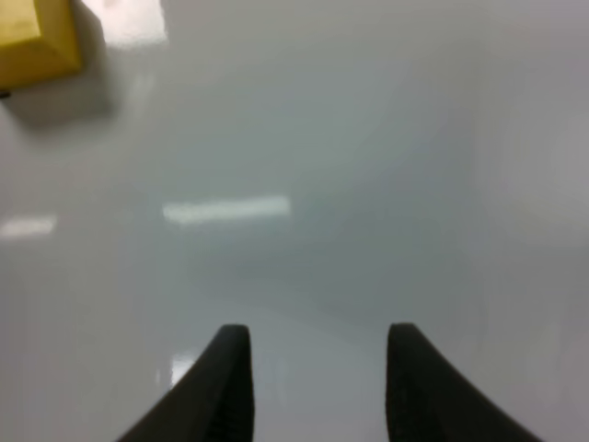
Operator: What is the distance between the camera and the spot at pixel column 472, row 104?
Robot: I'd say 25.6 centimeters.
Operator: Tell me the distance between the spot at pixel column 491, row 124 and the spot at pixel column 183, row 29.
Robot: Best guess: 14.7 centimeters.
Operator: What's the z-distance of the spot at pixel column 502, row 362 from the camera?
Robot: Approximately 25.4 centimeters.
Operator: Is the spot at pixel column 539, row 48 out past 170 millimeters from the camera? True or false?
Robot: true
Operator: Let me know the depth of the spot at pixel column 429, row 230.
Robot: The depth is 25.5 centimeters.
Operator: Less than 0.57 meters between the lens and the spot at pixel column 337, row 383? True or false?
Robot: true
